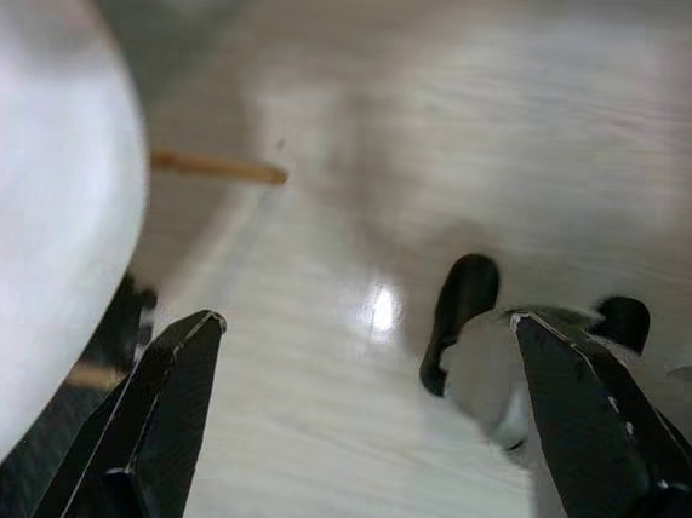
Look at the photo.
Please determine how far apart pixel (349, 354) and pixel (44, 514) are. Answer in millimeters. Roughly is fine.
581

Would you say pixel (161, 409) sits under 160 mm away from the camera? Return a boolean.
true

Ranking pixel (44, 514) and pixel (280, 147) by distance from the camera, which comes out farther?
pixel (280, 147)

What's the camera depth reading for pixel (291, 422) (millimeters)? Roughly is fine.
646

